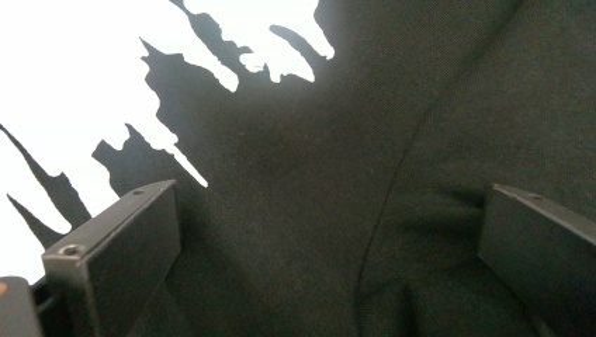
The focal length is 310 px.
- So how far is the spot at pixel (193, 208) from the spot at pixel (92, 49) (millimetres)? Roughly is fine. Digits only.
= 93
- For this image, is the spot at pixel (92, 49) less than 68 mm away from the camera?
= no
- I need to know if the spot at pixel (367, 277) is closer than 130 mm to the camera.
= yes
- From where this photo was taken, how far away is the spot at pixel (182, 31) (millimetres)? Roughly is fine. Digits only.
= 122
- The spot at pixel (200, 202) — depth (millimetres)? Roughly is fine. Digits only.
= 105
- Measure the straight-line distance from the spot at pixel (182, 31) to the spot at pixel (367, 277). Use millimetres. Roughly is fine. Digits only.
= 116
